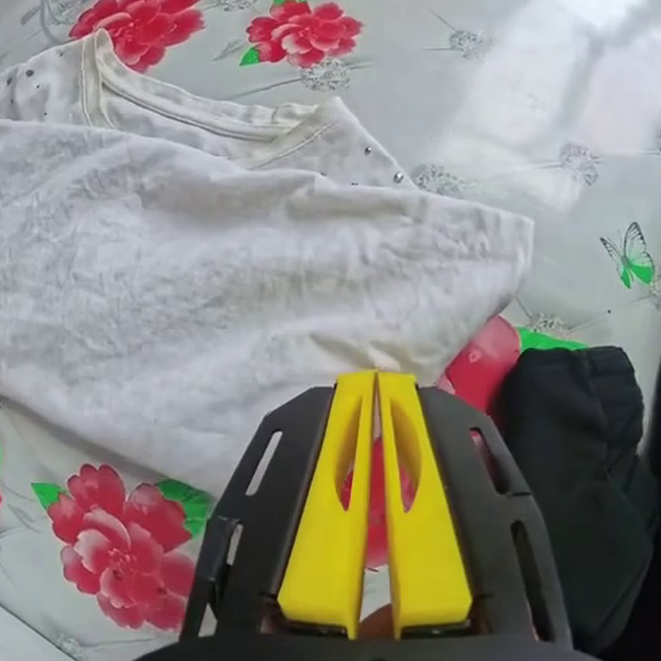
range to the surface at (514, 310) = 20.4 cm.
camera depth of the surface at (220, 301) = 19.9 cm.
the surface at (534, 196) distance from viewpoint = 21.0 cm.
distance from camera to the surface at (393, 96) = 21.7 cm.
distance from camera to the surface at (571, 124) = 21.4 cm.
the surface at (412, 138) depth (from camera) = 21.4 cm.
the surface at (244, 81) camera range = 22.0 cm.
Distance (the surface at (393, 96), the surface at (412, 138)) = 3.3 cm.
